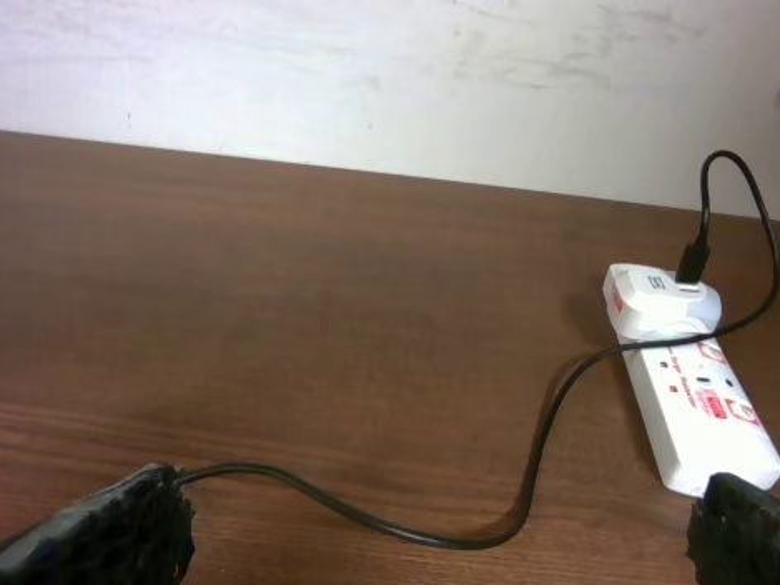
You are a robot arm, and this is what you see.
In the pointing direction, the distance still to close between the jaws and the white plug adapter at (x=707, y=432) is 172 mm.
Measured against the claw, the white plug adapter at (x=707, y=432) lies right.
